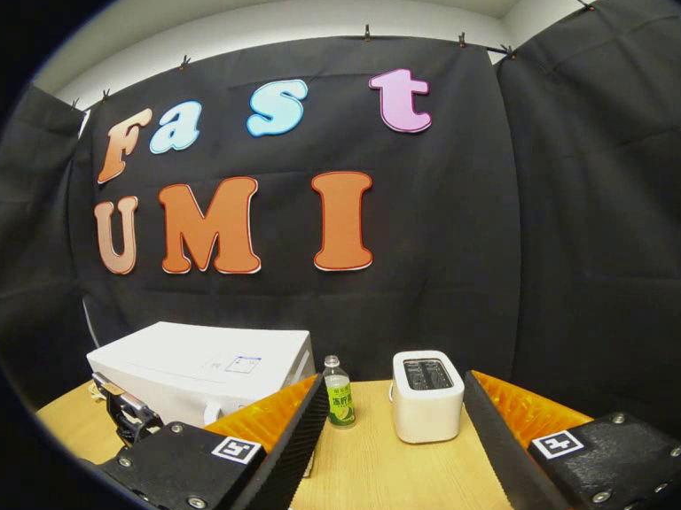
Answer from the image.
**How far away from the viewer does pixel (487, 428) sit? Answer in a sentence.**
Measured from the camera, pixel (487, 428) is 9.1 cm away.

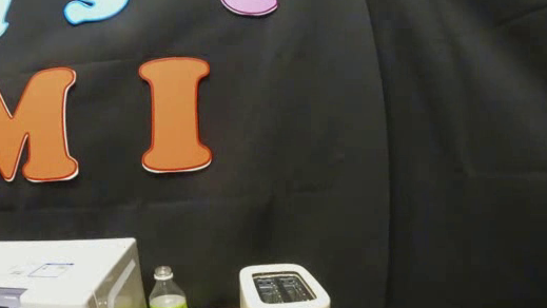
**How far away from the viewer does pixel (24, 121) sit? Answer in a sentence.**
Measured from the camera, pixel (24, 121) is 66.3 cm away.

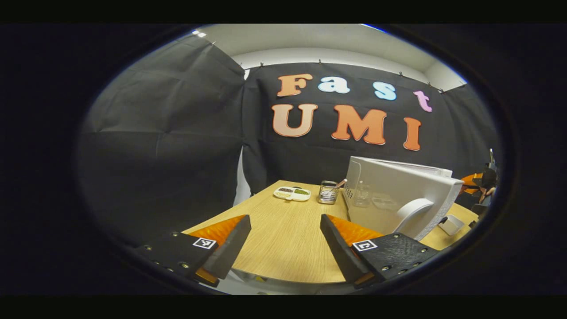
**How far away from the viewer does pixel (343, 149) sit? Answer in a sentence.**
Measured from the camera, pixel (343, 149) is 90.2 cm away.

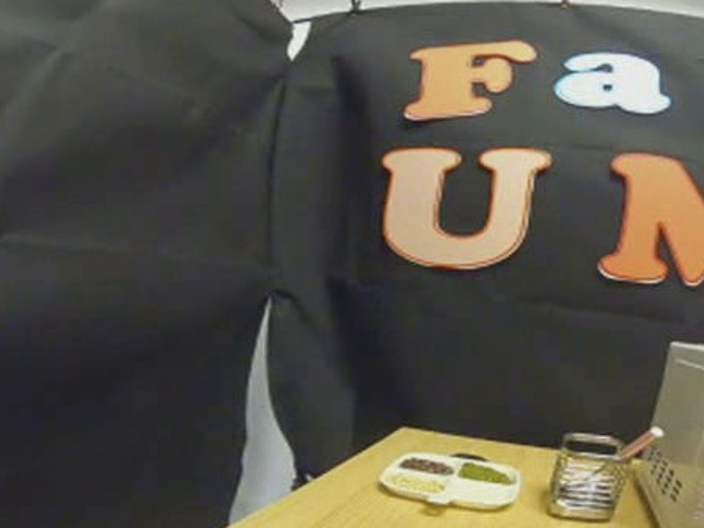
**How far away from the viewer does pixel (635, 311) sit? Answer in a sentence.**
Measured from the camera, pixel (635, 311) is 80.7 cm away.

